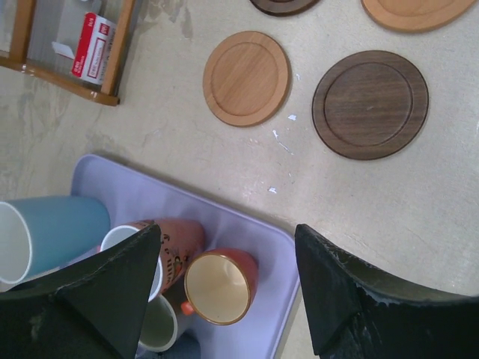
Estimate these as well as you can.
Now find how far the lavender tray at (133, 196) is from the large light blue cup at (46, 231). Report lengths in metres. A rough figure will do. It's about 0.10 metres.
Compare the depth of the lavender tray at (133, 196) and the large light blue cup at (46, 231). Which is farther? The lavender tray, by depth.
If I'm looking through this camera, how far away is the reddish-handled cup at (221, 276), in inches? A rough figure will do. The camera is 12 inches from the reddish-handled cup at (221, 276).
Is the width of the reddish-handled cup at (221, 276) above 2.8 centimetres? Yes
